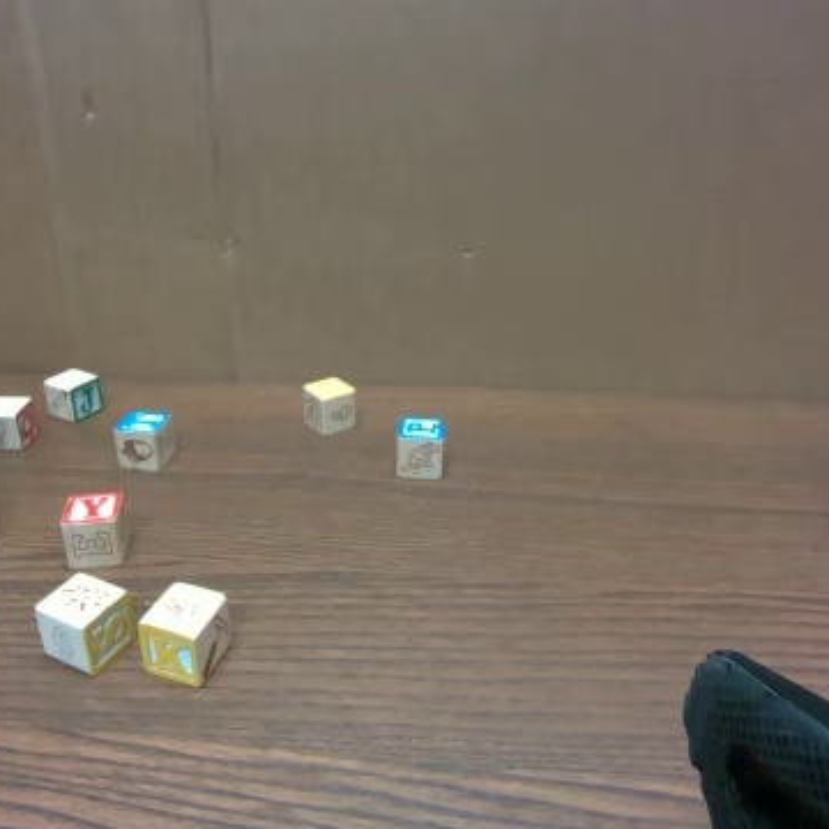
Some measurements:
**Sliding the camera sideways to get the yellowish cube at (187, 620) out of the shot quickest, which way should it move, right or left?**
right

**With pixel x increasing to the right, is the image centre's x minus the cream cube at (86, 611)'s x-coordinate positive or negative?**
positive

